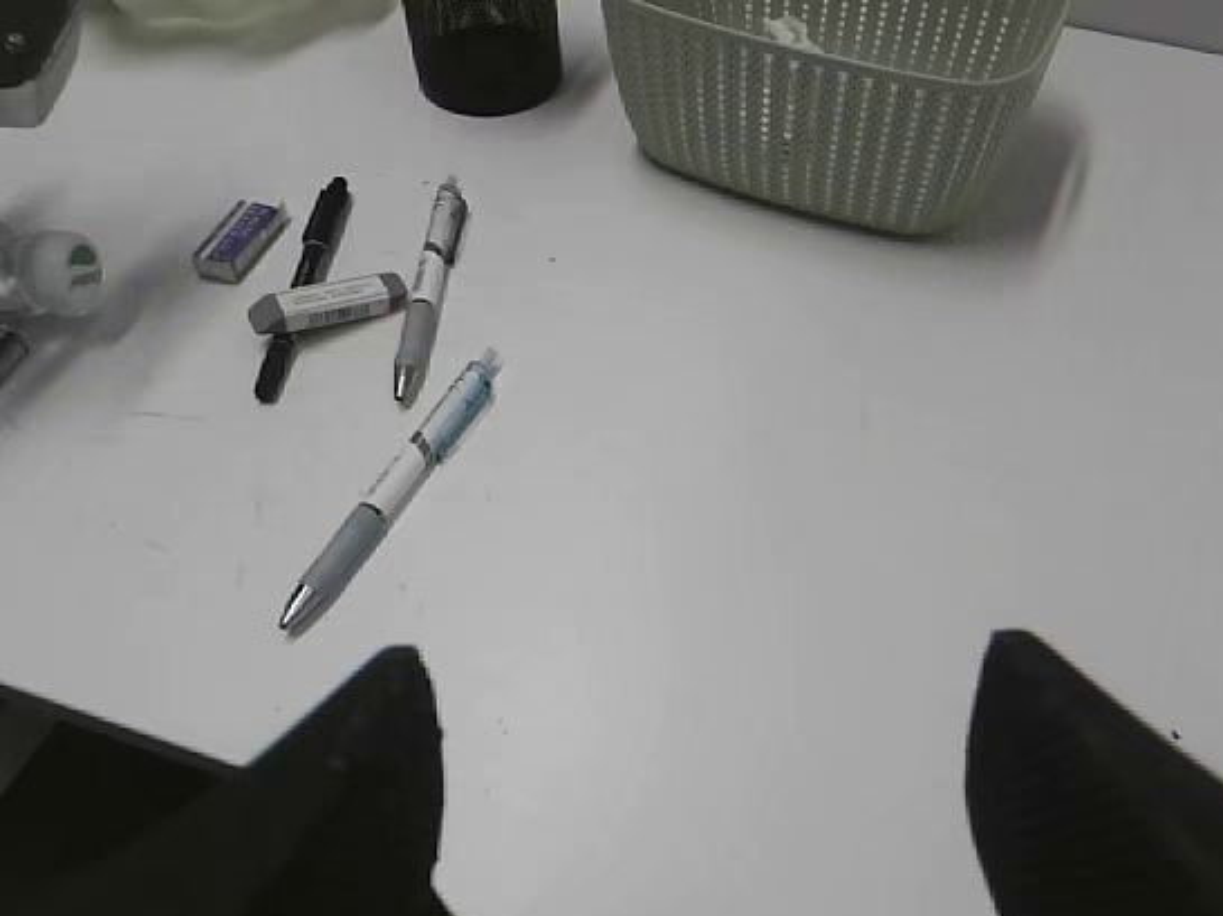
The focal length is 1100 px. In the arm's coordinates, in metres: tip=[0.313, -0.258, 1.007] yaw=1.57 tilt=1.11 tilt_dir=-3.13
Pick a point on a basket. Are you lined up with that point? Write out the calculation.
Basket: pixel (827, 90)
Going straight down, the gripper lands: below the image
Offset right in the image: about 0.054 m
Offset up in the image: about 0.365 m
Image right, in the arm's axes = (cos(yaw), sin(yaw)) = (cos(1.57), sin(1.57)) = (0.001, 1.000)
Image up, in the arm's axes = (-sin(yaw), cos(yaw)) = (-1.000, 0.001)
Move = offset right * image right + offset up * image up = 0.054 * (0.001, 1.000) + 0.365 * (-1.000, 0.001) = (-0.365, 0.054) m
New position = tip + move = (0.313, -0.258) + (-0.365, 0.054) = (-0.052, -0.204) m
Distance to move = sqrt((-0.365)^2 + 0.054^2) = 0.369 m
Lined up (within 0.02 m)? 0.369 >= 0.02, so no
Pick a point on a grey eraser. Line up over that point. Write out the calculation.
Grey eraser: pixel (328, 303)
Going straight down, the gripper lands: below the image
Offset right in the image: about -0.155 m
Offset up in the image: about 0.299 m
Image right, in the arm's axes = (cos(yaw), sin(yaw)) = (cos(1.57), sin(1.57)) = (0.001, 1.000)
Image up, in the arm's axes = (-sin(yaw), cos(yaw)) = (-1.000, 0.001)
Move = offset right * image right + offset up * image up = -0.155 * (0.001, 1.000) + 0.299 * (-1.000, 0.001) = (-0.299, -0.155) m
New position = tip + move = (0.313, -0.258) + (-0.299, -0.155) = (0.014, -0.413) m
Distance to move = sqrt((-0.299)^2 + (-0.155)^2) = 0.337 m
Already lined up (within 0.02 m)? 0.337 >= 0.02, so no
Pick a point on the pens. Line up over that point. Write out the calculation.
Pens: pixel (386, 498)
Going straight down, the gripper lands: below the image
Offset right in the image: about -0.119 m
Offset up in the image: about 0.205 m
Image right, in the arm's axes = (cos(yaw), sin(yaw)) = (cos(1.57), sin(1.57)) = (0.001, 1.000)
Image up, in the arm's axes = (-sin(yaw), cos(yaw)) = (-1.000, 0.001)
Move = offset right * image right + offset up * image up = -0.119 * (0.001, 1.000) + 0.205 * (-1.000, 0.001) = (-0.205, -0.119) m
New position = tip + move = (0.313, -0.258) + (-0.205, -0.119) = (0.108, -0.377) m
Distance to move = sqrt((-0.205)^2 + (-0.119)^2) = 0.237 m
Already lined up (within 0.02 m)? 0.237 >= 0.02, so no
